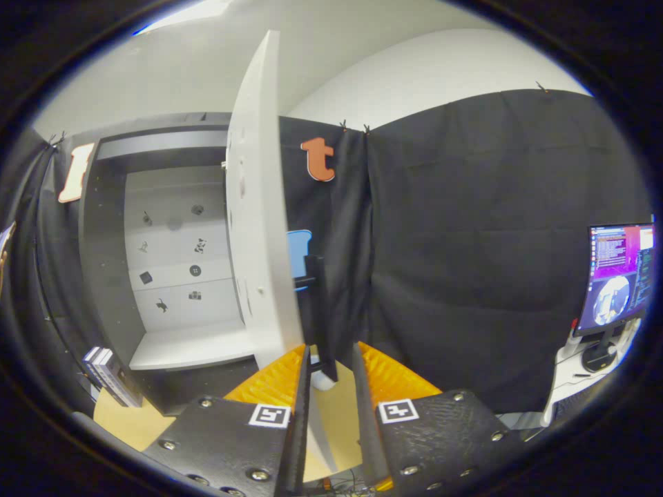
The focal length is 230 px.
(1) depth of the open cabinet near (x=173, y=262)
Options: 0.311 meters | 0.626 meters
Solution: 0.626 meters
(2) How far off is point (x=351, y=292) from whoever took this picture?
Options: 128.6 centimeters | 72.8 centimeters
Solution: 128.6 centimeters
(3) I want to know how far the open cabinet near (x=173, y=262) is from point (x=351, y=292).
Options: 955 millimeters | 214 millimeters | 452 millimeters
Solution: 955 millimeters
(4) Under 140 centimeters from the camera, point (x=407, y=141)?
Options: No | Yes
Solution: Yes
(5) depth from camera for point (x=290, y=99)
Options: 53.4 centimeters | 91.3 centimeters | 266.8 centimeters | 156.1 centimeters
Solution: 266.8 centimeters
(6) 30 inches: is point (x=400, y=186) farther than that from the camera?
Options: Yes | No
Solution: Yes
